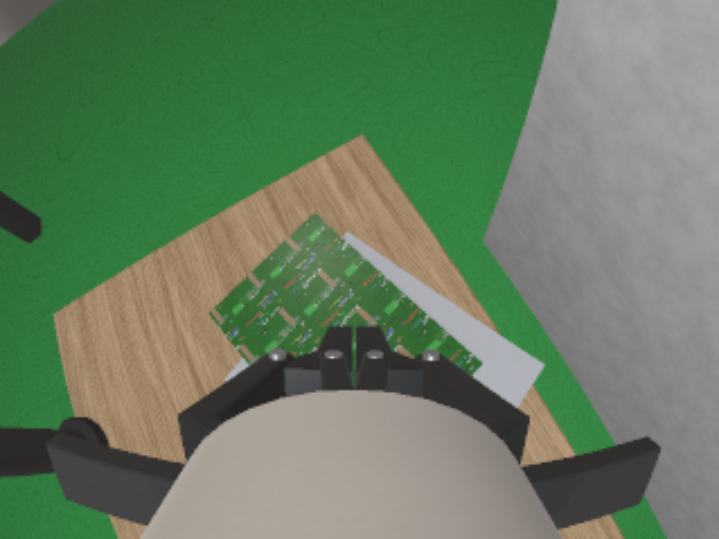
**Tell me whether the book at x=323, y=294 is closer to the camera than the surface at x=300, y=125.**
Yep.

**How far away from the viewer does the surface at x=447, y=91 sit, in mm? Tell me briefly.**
Measured from the camera, the surface at x=447, y=91 is 1580mm away.

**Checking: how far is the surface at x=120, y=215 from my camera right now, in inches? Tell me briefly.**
The surface at x=120, y=215 appears at a camera distance of 63.7in.

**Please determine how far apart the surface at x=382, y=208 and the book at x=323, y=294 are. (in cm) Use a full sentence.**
In the real scene, the surface at x=382, y=208 and the book at x=323, y=294 are separated by 12.2cm, point to point.

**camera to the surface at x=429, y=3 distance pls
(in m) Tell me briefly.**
The camera is separated from the surface at x=429, y=3 by 1.781m.

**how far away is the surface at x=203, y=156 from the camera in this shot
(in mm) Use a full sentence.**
Along the camera's viewing axis, the surface at x=203, y=156 is 1646mm out.

